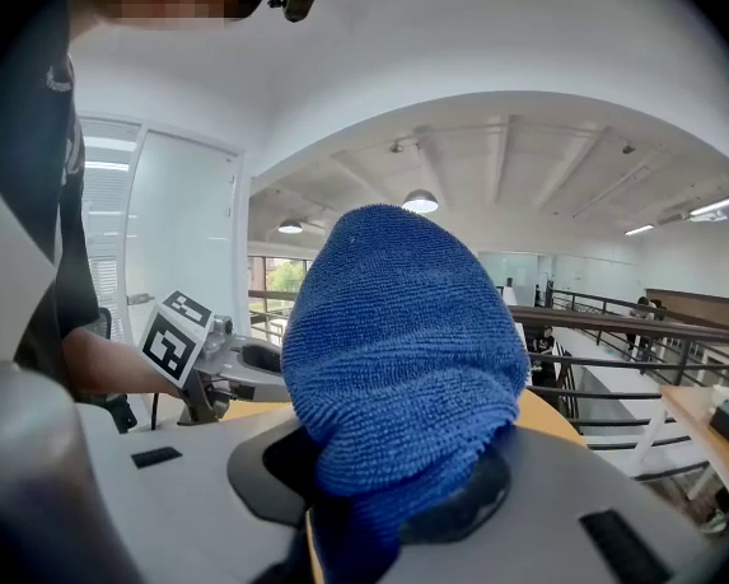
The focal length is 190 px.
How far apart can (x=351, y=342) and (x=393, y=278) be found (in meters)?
0.03

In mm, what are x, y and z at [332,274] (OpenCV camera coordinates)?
(-13, -8, 81)

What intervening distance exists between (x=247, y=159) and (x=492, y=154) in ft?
12.98

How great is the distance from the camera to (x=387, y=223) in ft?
0.28

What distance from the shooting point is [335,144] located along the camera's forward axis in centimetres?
129.0

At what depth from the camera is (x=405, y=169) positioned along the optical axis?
362.7 cm

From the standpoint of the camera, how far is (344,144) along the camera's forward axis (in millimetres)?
1290

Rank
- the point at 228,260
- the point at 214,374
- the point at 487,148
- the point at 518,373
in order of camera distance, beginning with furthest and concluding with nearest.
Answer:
the point at 487,148, the point at 228,260, the point at 214,374, the point at 518,373

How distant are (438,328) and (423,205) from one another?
2841mm

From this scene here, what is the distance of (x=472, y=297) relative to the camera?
0.07m

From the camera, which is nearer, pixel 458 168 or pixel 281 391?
pixel 281 391

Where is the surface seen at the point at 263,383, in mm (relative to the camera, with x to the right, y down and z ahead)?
(-106, 95, 176)

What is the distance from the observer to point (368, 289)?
7.4 cm

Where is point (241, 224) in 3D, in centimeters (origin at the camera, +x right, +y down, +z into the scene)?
(-117.2, -65.3, 162.5)

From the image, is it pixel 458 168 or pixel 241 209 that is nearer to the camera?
pixel 241 209

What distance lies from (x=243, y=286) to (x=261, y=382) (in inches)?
72.99

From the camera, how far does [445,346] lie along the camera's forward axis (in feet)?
0.21

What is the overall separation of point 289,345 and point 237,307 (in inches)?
77.63

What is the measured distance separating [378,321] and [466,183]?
5239mm

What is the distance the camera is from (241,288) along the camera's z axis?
167.3cm

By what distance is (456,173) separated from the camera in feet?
11.95

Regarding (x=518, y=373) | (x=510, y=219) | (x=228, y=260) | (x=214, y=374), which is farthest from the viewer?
(x=510, y=219)

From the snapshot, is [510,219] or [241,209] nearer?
[241,209]
